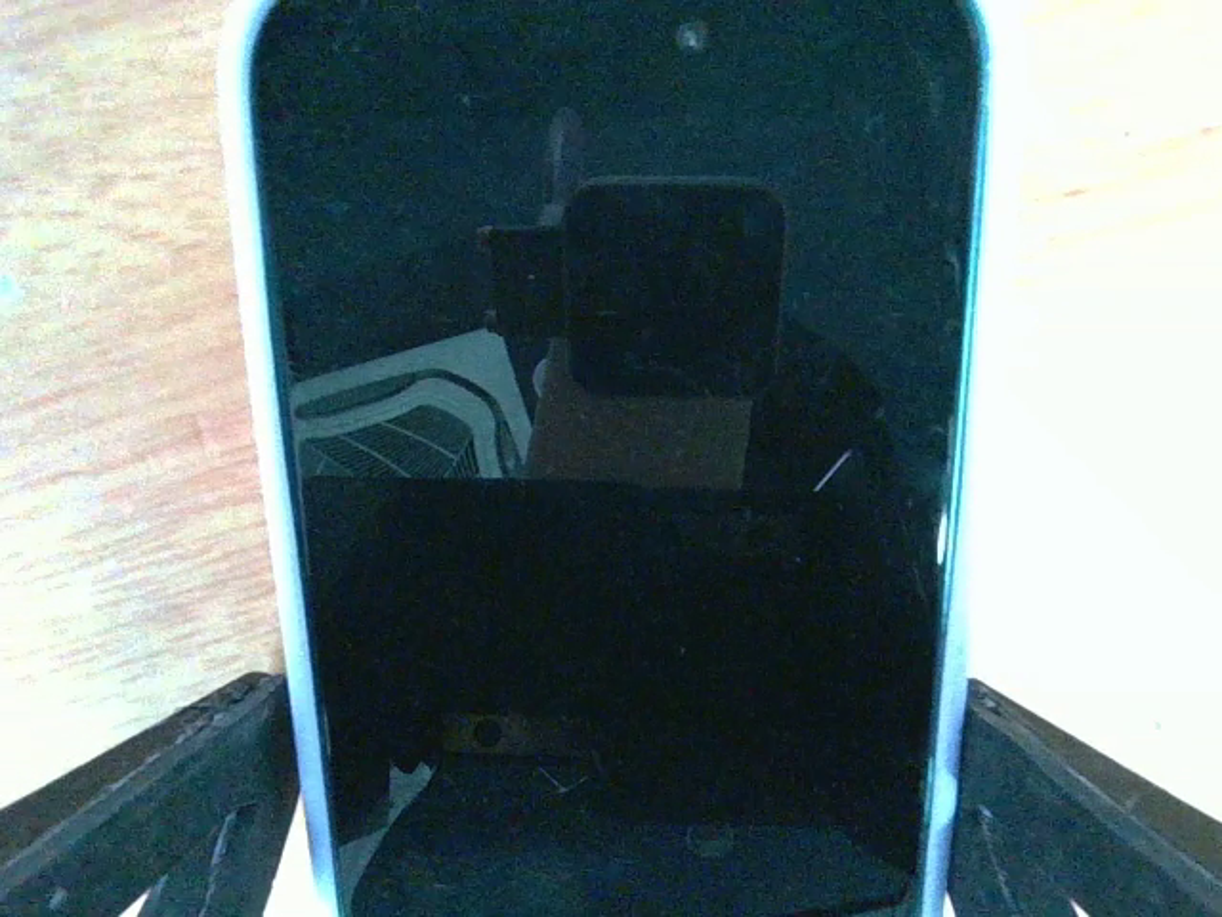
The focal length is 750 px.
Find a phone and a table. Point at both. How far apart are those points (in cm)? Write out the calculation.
Phone: pixel (621, 478), depth ≈ 8.0 cm
Table: pixel (1098, 287), depth ≈ 8.4 cm
Gap across the image ≈ 5.8 cm
Depth gap = 8.4 - 8.0 = 0.4 cm
Distance = sqrt(gap across the image^2 + depth gap^2) = sqrt(5.8^2 + 0.4^2) = 5.8 cm
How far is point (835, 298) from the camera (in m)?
0.075
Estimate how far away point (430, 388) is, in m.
0.078
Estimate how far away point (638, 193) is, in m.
0.073
